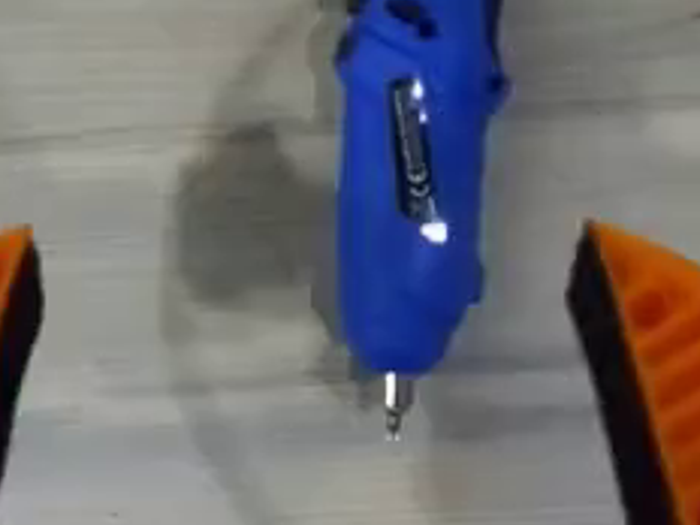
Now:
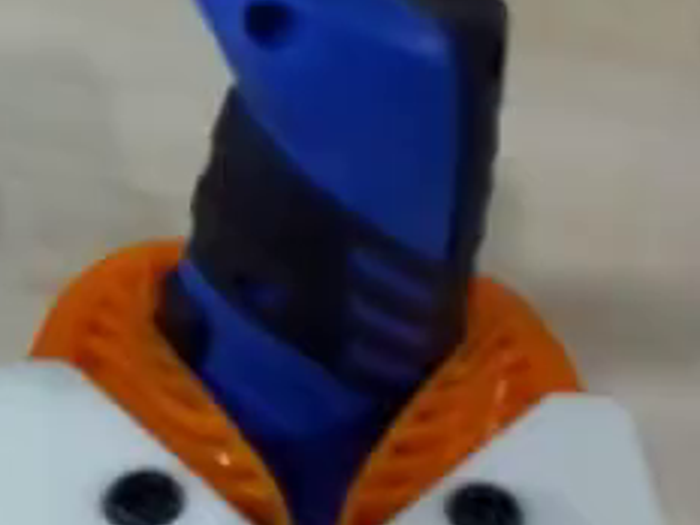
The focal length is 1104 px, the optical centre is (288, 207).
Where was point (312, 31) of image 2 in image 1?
moved
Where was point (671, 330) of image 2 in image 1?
out of view
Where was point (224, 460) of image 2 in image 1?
on the gripper
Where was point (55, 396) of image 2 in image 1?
on the gripper
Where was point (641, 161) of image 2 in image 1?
out of view
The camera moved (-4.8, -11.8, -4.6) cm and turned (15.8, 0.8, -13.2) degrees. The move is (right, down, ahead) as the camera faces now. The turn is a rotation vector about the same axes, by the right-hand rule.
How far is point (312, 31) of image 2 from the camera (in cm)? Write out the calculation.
In image 1: it moved, so can't triangulate
Depth by eye ≈ 14.1 cm
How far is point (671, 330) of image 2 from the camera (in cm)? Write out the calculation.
In image 1: out of view, so can't triangulate
Depth by eye ≈ 44.8 cm
